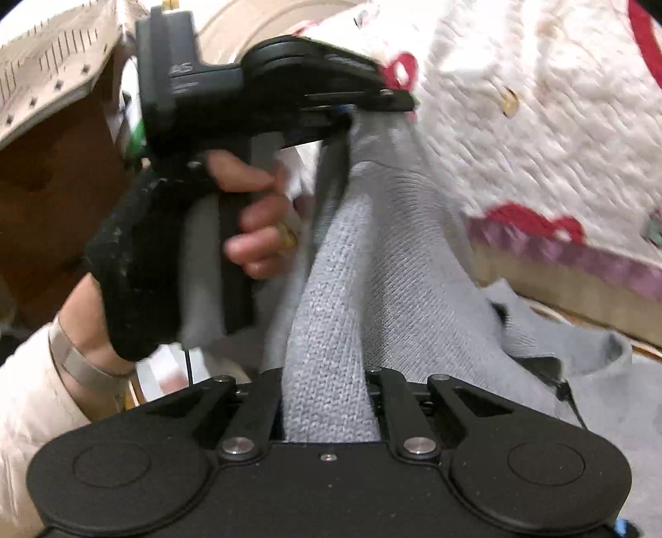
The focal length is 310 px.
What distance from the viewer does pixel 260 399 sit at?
7.8 centimetres

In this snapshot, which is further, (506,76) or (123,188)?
(123,188)

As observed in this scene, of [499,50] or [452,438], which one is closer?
[452,438]

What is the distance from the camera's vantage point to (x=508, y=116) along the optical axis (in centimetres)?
34.2

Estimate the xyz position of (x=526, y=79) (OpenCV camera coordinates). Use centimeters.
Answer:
(26.2, -28.6, 28.7)

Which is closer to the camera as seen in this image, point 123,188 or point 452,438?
point 452,438

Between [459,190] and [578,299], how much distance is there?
0.28 meters

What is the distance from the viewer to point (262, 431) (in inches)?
2.49

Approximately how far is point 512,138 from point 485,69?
0.11m

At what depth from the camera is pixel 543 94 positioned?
28.0 cm

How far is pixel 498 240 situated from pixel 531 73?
0.29 m

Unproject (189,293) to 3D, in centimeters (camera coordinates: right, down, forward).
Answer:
(-7.9, 0.3, 15.4)

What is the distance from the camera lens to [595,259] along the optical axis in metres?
0.34

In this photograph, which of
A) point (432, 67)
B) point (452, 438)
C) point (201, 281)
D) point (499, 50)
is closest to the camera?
point (452, 438)

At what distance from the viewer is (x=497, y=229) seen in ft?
1.52

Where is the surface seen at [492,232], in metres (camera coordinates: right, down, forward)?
(0.270, -0.096, 0.477)

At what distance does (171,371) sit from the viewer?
1.508ft

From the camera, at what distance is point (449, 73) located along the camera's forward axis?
374 mm

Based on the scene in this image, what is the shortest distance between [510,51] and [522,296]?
424 millimetres

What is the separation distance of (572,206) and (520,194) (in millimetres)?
89

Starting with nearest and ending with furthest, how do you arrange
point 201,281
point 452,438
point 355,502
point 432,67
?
point 355,502, point 452,438, point 201,281, point 432,67

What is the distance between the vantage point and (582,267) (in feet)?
1.19

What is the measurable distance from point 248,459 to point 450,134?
20.44 inches
